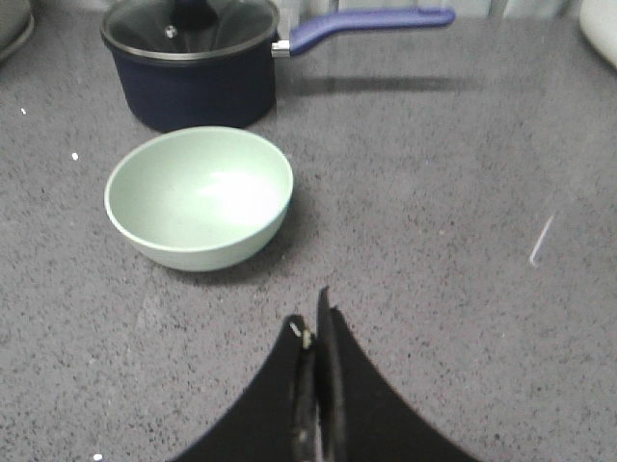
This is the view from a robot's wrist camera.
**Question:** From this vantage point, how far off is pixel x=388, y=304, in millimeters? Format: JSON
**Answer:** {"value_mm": 340}

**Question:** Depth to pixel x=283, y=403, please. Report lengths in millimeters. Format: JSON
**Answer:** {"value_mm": 75}

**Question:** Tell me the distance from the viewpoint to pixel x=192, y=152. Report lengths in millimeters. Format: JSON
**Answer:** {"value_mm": 397}

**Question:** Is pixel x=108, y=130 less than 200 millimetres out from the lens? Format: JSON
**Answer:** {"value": false}

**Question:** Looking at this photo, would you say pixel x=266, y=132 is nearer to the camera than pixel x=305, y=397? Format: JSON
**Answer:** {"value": false}

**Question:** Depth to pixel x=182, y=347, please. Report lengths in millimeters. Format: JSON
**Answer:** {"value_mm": 316}

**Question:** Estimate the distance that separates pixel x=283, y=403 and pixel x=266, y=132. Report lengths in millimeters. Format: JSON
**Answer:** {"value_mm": 426}

